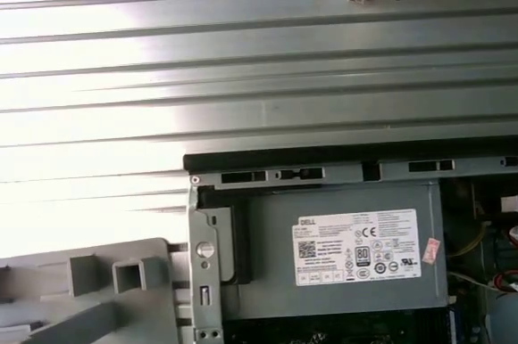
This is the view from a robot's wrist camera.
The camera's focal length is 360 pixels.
The depth of the pale sticker at (371, 246) is 8.6 inches.
The real-world length of the pale sticker at (371, 246) comes to approximately 3.0 inches.
The pale sticker at (371, 246) is roughly 1.6 inches across.
